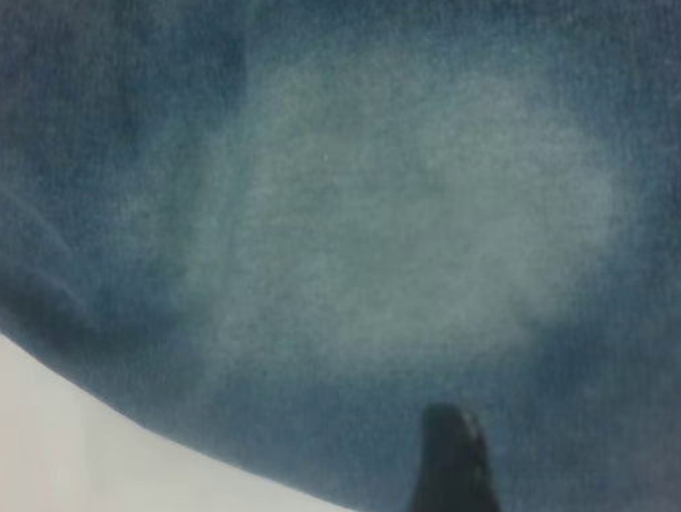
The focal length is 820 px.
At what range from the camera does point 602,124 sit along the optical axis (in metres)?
0.213

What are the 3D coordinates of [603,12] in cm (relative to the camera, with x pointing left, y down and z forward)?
(-6.8, -6.3, 21.2)

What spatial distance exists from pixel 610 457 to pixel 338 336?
0.079 metres

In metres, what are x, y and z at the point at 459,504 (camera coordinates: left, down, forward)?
(-0.014, 0.029, 0.096)

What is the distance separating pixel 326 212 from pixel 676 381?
0.102 meters

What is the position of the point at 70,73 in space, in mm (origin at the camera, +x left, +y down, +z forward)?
(82, -55, 248)

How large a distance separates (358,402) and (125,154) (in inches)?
3.97

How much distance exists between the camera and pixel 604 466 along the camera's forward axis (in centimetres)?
21.9

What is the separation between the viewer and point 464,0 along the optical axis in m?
0.219

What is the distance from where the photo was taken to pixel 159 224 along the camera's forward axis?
0.800 feet

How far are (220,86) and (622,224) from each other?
12.0cm

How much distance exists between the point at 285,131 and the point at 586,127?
0.265 feet

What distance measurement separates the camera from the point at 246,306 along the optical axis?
0.237 m

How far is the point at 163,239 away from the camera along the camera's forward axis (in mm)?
244

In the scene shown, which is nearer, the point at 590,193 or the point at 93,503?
the point at 590,193

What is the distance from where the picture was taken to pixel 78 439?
0.302 m

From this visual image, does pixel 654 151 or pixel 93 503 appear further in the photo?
pixel 93 503

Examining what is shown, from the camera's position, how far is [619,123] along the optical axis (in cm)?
21.2

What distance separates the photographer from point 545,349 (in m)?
0.221

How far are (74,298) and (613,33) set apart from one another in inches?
6.75

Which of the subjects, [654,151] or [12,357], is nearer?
[654,151]
